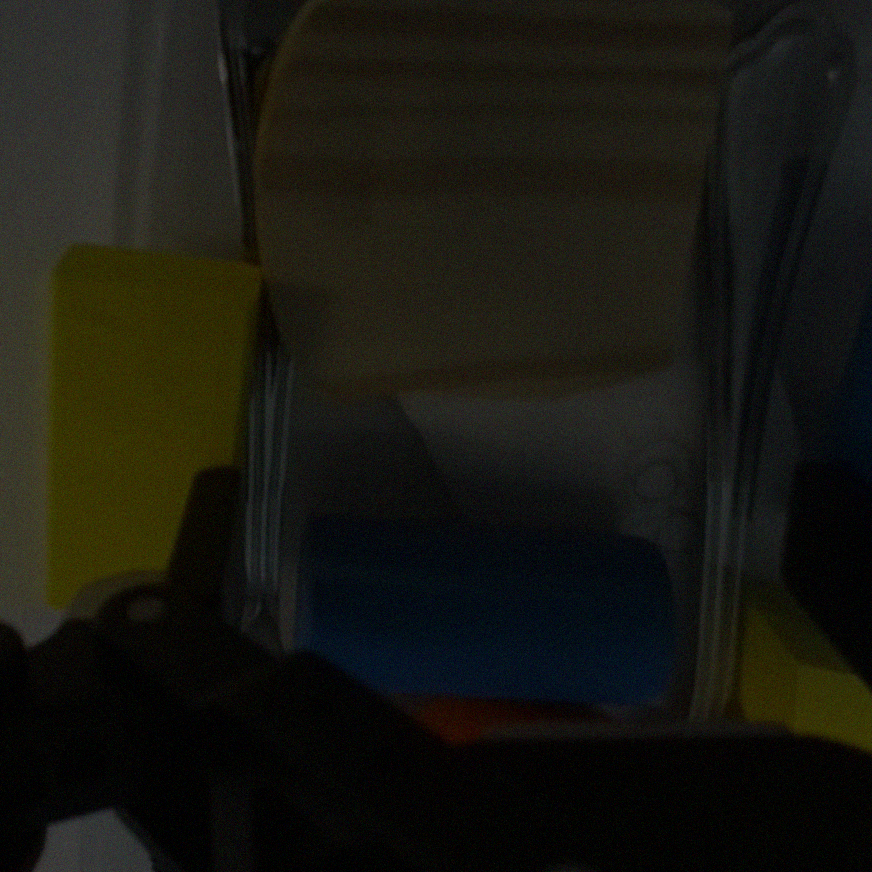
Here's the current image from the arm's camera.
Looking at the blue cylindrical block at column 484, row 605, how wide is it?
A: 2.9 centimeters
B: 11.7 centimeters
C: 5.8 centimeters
A

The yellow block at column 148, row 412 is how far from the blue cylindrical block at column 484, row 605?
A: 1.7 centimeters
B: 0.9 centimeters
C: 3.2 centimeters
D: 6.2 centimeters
D

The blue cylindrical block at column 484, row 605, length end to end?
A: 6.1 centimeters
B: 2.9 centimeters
A

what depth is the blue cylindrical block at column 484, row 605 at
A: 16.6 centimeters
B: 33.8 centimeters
A

